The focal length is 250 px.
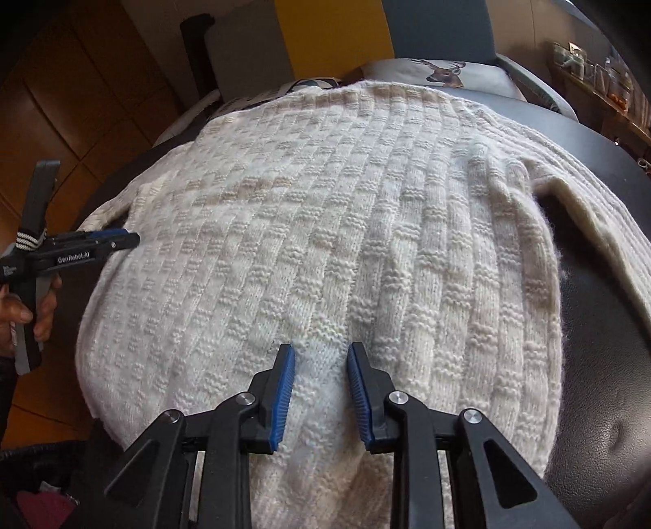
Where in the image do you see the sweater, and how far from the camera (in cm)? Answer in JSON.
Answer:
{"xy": [346, 227], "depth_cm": 15.8}

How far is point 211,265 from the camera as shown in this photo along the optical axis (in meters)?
0.176

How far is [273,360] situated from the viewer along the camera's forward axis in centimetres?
13.0

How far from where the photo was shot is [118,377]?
0.144 meters

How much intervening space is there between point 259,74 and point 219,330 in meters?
1.029

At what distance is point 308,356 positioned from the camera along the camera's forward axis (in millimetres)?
127

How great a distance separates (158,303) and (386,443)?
0.625 ft

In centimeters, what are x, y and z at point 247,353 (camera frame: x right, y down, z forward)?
(-4.3, 4.1, 13.6)

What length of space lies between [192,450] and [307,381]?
0.225 ft

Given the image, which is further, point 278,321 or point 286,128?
point 286,128

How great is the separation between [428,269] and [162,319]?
18.8 centimetres

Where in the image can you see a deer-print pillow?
(443,71)

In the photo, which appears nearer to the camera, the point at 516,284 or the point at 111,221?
the point at 516,284

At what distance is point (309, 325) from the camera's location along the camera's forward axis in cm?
13.7

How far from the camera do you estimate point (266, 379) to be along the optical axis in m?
0.096

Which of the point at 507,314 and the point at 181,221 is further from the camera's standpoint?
the point at 181,221

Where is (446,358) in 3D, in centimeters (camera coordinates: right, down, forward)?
(6.2, 3.8, 11.1)

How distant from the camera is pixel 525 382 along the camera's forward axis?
0.090 meters

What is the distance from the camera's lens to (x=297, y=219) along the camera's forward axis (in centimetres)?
17.3
